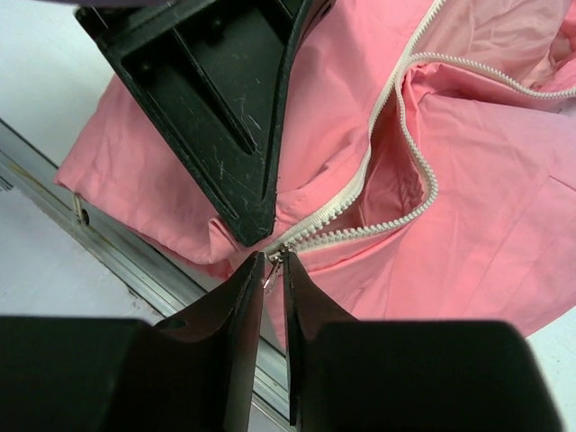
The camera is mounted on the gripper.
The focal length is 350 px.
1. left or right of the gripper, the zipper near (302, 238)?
right
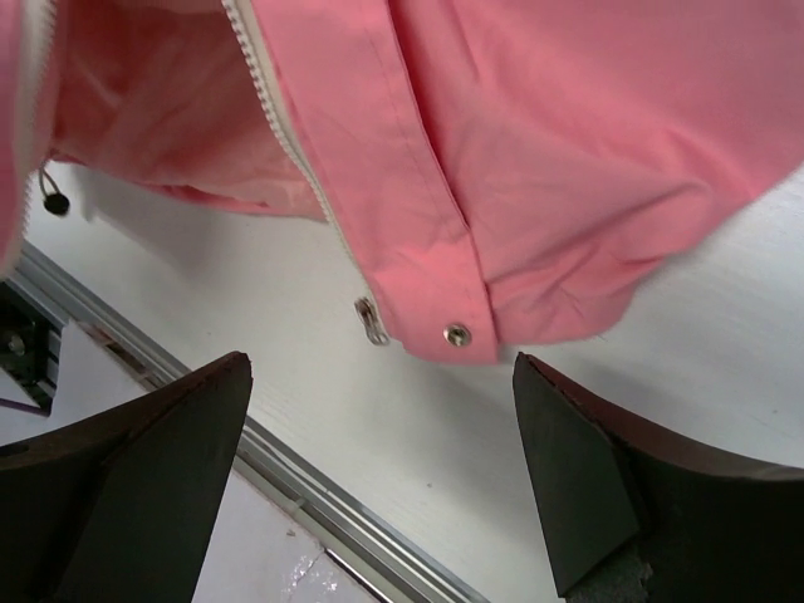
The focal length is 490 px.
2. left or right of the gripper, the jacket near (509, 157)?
right
